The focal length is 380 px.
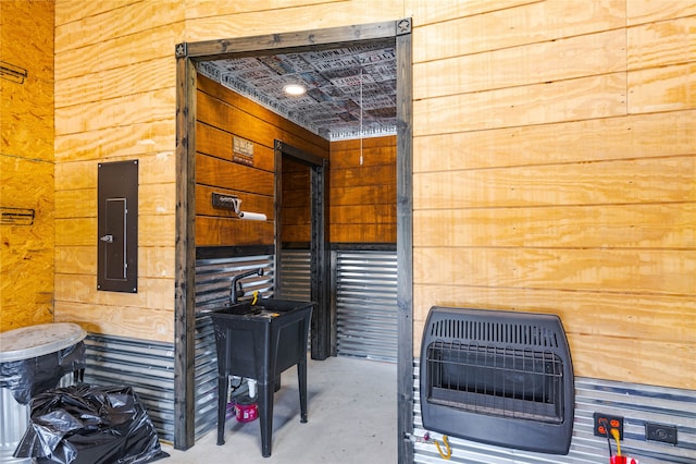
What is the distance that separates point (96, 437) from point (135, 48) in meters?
2.22

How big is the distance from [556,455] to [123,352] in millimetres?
2420

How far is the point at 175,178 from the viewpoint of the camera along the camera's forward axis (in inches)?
89.4

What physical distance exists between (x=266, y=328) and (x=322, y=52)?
178 centimetres

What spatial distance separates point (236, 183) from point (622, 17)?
7.64ft

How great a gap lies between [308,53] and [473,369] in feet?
6.99

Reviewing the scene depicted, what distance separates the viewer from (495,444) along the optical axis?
1.46 metres

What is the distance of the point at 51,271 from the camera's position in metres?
2.62

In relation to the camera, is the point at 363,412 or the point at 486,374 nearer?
the point at 486,374

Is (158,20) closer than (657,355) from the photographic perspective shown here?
No

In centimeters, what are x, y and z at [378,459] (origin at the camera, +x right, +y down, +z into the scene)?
(18, 133, 225)

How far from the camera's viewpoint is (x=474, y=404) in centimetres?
149

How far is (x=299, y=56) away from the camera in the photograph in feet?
8.36

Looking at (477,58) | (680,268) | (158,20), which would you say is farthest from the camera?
(158,20)

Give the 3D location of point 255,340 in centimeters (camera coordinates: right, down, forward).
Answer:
(-55, 64, 228)

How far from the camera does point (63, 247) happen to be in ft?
8.54

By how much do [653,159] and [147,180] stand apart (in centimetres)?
255

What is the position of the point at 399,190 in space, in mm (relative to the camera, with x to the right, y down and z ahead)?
(243, -197, 1810)

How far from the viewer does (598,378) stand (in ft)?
4.93

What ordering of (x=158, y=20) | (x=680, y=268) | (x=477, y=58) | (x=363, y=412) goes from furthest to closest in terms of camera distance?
(x=363, y=412), (x=158, y=20), (x=477, y=58), (x=680, y=268)

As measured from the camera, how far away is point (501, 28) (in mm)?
1668

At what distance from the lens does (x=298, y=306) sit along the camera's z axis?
2.62 metres

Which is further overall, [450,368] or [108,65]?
[108,65]
